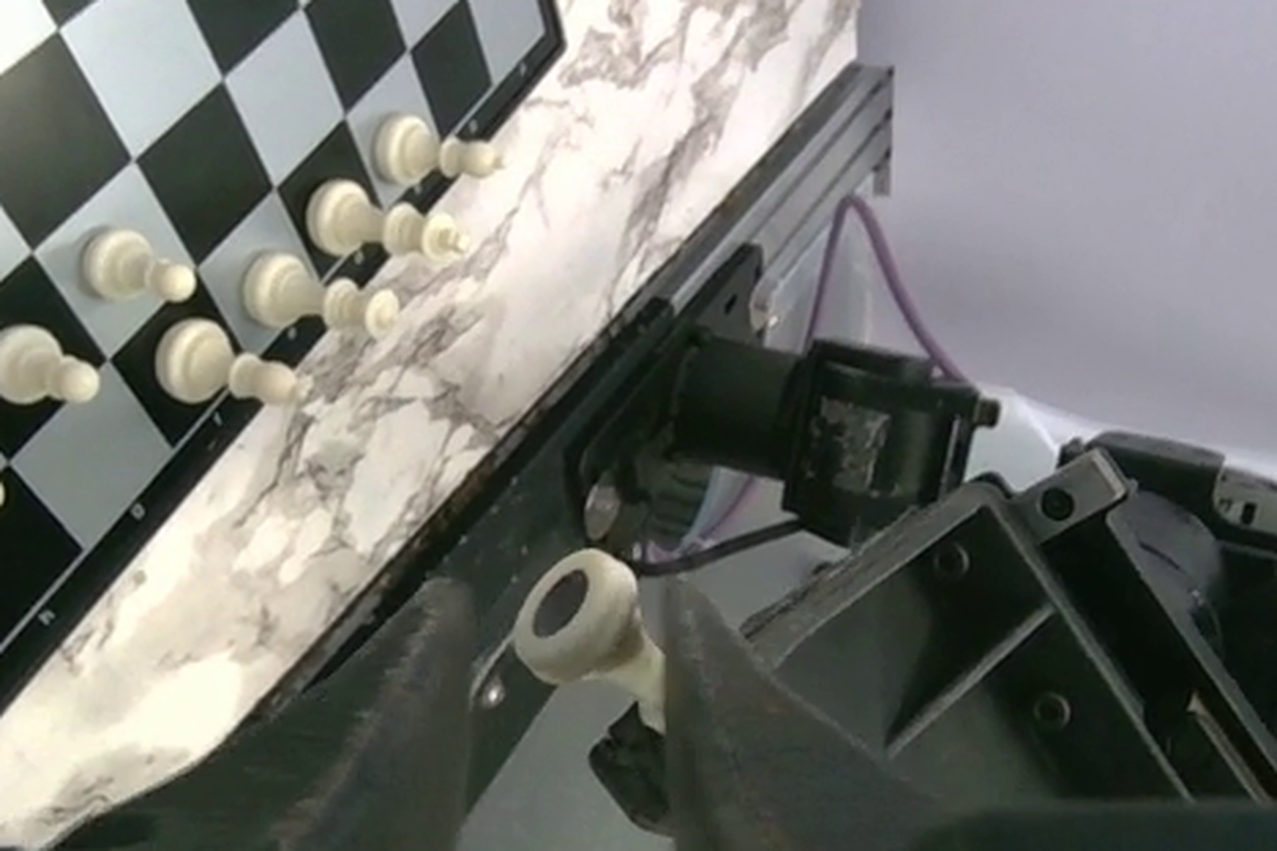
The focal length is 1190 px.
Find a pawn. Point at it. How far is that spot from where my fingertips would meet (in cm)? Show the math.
Where the fingertips would meet: at (564, 603), depth ≈ 14.9 cm
Pawn: at (413, 151), depth ≈ 32.7 cm
Ahead = object depth - fingertip depth = 32.7 - 14.9 = 17.8 cm
Right of the fingertips ≈ -5.1 cm
Down from the fingertips ≈ -10.2 cm
Straight-line distance = sqrt(ahead^2 + right^2 + down^2) = sqrt(17.8^2 + (-5.1)^2 + (-10.2)^2) = 21.1 cm
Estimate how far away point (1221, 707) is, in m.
0.202
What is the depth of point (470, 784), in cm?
49.3
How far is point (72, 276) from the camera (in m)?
0.250
